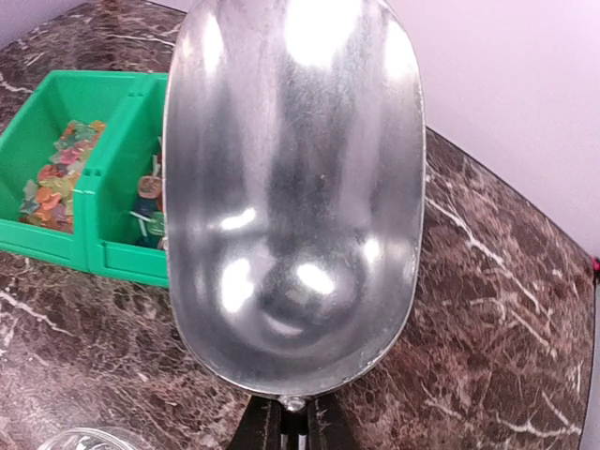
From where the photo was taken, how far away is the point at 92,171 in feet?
0.650

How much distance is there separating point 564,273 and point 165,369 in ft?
1.719

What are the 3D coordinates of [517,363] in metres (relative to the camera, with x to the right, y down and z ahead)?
(0.250, 0.152, 0.273)

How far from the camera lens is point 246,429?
63mm

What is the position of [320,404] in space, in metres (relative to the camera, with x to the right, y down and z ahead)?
(0.007, 0.046, 0.074)

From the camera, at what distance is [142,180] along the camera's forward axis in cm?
27.0

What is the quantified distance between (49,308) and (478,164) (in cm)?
58.1

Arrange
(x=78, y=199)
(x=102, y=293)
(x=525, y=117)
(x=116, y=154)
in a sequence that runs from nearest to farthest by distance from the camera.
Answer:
(x=78, y=199), (x=116, y=154), (x=102, y=293), (x=525, y=117)

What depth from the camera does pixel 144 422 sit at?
19.4 centimetres

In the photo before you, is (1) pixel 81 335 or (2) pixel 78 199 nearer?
(2) pixel 78 199

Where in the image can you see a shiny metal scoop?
(295,187)

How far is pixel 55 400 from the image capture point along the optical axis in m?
0.181

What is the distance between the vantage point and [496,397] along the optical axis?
9.86 inches

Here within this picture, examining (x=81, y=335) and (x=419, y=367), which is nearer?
(x=81, y=335)

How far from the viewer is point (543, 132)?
1.141 feet

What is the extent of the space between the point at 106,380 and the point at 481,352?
0.347 m

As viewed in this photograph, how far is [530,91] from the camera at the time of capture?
1.057 ft

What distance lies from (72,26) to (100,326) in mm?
549
